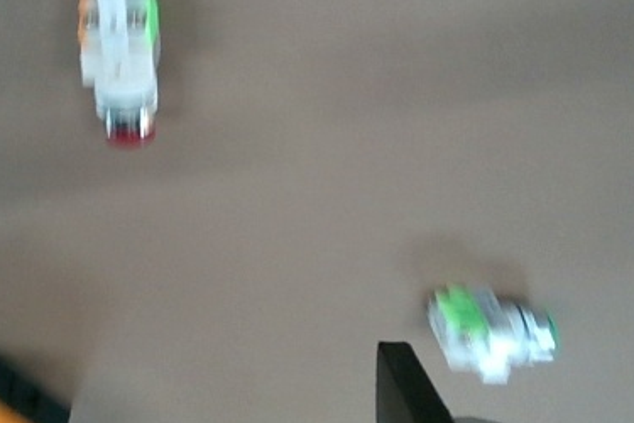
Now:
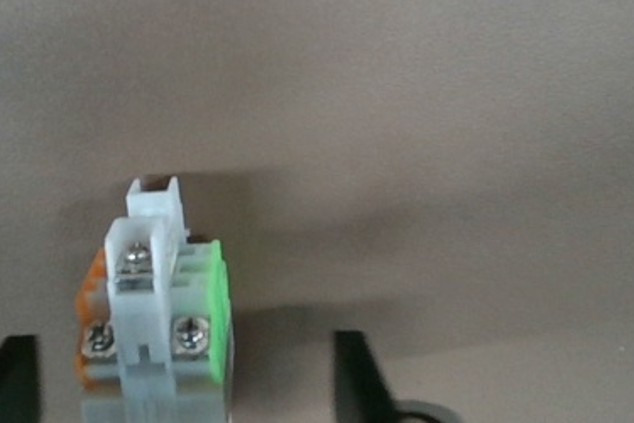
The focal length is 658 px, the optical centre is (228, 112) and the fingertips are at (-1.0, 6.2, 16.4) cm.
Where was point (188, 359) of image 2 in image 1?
[136, 33]
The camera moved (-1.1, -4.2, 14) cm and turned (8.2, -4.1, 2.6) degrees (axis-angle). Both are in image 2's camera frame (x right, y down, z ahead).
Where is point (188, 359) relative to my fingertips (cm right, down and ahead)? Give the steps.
Match in image 1: (136, 33)
Lens distortion: small
Corrected for the turn = (136, 33) rotated by (-8.2, 4.1, -2.6) degrees = (183, 131)
Parallax in y = 131 - 359 = -228 px
Pixels from centre = 131 - 112 = 19 px
Depth = (focal length * move down - pixels from centre * move ahead) / parallax = (658 * (-4.2) - 19 * 14) / (-228) = (-2763.6 - 266) / (-228) = -3029.6 / (-228) = 13.3 cm
Right of the camera = (x - centre x) * depth / focal length = (188 - 228) * 13.3 / 658 = -0.8 cm
Down from the camera = (y - centre y) * depth / focal length = (359 - 112) * 13.3 / 658 = 5.0 cm
Offset = (right, down, depth) - fingertips = (-0.8, 5.0, 13.3) - (-1.0, 6.2, 16.4) = (0.2, -1.2, -3.1) cm
Would closing now pinch that exact spot? maybe
